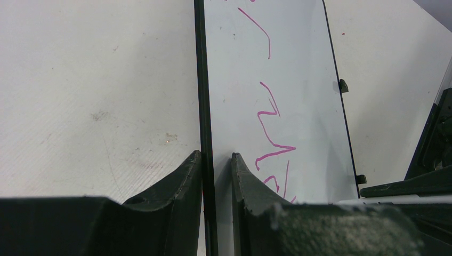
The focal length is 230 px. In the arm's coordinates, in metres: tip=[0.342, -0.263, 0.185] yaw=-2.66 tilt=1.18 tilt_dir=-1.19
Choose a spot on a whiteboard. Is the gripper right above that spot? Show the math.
Whiteboard: pixel (278, 117)
Where the gripper would land: (216, 157)
Error right in the picture ≈ 0.061 m
Error up in the picture ≈ 0.043 m
Picture right, in the arm's axes = (cos(yaw), sin(yaw)) = (cos(-2.66), sin(-2.66)) = (-0.886, -0.463)
Picture up, in the arm's axes = (-sin(yaw), cos(yaw)) = (0.463, -0.886)
Move = error right * picture right + error up * picture up = 0.061 * (-0.886, -0.463) + 0.043 * (0.463, -0.886) = (-0.034, -0.066) m
New position = tip + move = (0.342, -0.263) + (-0.034, -0.066) = (0.308, -0.329) m
Distance to move = sqrt((-0.034)^2 + (-0.066)^2) = 0.074 m
Lined up (within 0.02 m)? 0.074 >= 0.02, so no
